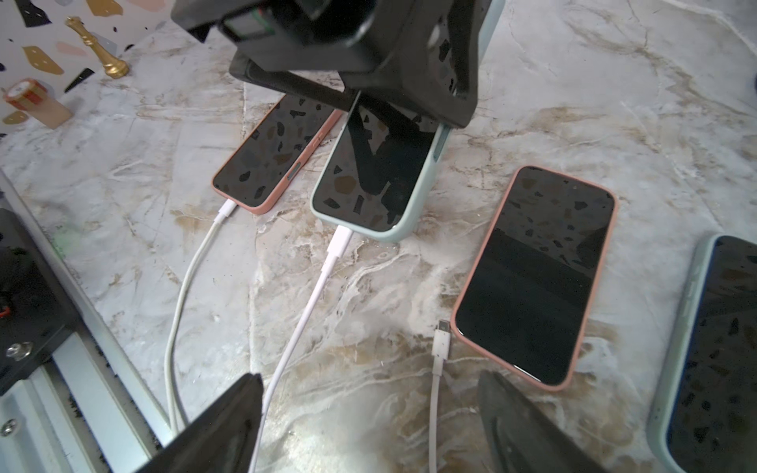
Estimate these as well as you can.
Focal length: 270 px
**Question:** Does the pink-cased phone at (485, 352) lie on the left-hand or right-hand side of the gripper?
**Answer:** right

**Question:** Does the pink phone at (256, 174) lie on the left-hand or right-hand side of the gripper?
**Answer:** left

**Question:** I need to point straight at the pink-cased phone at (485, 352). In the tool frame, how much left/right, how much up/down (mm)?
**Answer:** 70 to the right, then 50 down

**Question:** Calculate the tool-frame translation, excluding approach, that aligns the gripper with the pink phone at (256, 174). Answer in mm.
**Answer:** 115 to the left, then 22 up

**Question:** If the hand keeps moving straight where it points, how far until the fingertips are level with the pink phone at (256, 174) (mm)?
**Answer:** 191

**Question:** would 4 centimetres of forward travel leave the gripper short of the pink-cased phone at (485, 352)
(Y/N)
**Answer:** Y

